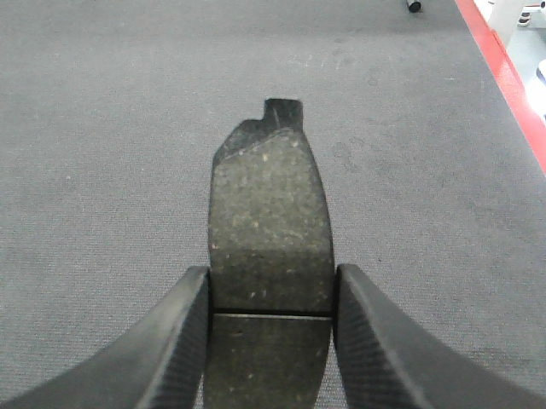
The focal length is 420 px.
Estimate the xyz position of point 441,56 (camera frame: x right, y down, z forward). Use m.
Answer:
(0.224, -0.179, 0.568)

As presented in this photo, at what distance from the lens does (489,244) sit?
0.372 m

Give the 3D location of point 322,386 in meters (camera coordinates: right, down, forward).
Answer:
(0.034, 0.135, 0.293)

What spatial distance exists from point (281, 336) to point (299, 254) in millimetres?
24

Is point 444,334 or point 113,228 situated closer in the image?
point 444,334

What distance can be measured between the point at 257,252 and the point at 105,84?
48.5 cm

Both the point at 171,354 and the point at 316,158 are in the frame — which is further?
the point at 316,158

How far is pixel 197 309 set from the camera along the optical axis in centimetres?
9.8

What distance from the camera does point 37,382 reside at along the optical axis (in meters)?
0.298

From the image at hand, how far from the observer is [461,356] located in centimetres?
7.6

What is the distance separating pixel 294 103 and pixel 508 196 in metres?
0.349

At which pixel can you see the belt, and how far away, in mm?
(271, 221), 118 mm

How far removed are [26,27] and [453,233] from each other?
64.0 centimetres

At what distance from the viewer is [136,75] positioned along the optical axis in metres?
0.543

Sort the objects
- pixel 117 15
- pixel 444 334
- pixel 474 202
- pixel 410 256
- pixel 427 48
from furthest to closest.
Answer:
pixel 117 15
pixel 427 48
pixel 474 202
pixel 410 256
pixel 444 334

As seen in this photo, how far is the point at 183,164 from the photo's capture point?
437 millimetres

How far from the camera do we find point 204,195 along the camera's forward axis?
0.409 m

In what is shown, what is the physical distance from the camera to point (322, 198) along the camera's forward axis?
12.2 centimetres
